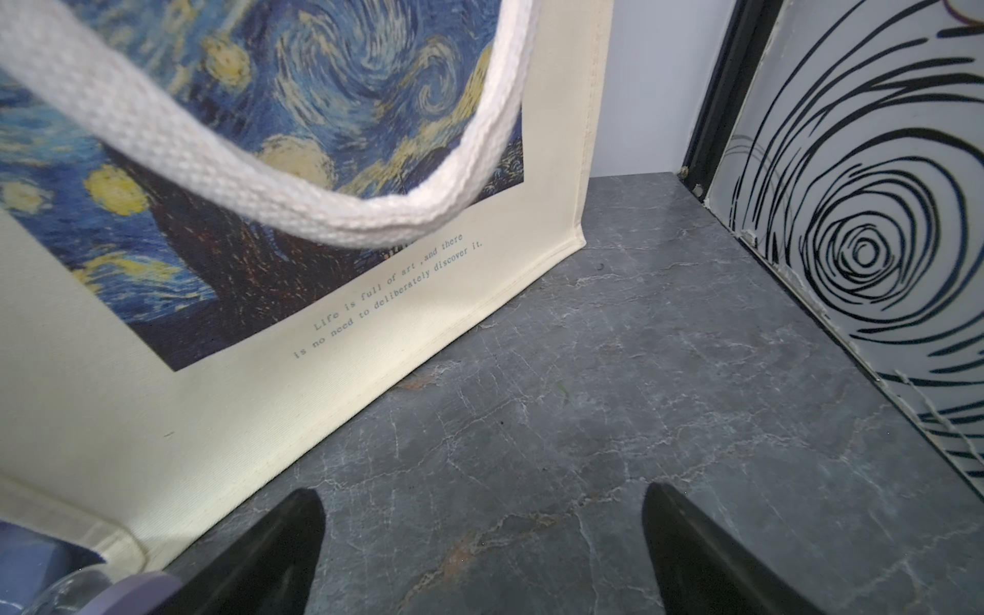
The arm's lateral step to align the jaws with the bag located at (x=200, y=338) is 129 mm left.
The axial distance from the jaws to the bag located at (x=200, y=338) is 70 mm.
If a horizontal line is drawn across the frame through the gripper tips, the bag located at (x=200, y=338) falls above it.
